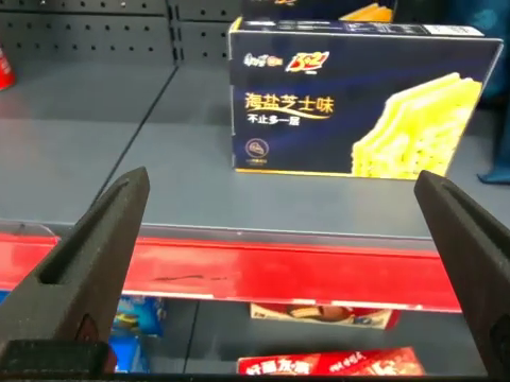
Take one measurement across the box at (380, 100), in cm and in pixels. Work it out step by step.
Physical span: about 16.2 cm
Edges: (232, 94), (475, 104)
Apparent span = sqrt((475 - 232)^2 + (104 - 94)^2) = 243 px
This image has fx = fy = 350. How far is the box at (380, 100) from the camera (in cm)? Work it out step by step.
Distance = focal length * physical span / apparent span = 350 * 16.2 / 243 = 23.3 cm
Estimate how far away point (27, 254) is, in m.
0.230
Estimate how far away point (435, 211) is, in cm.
10.9
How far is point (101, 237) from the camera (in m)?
0.088
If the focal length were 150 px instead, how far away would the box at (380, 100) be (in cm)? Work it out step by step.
Distance = focal length * physical span / apparent span = 150 * 16.2 / 243 = 10.0 cm
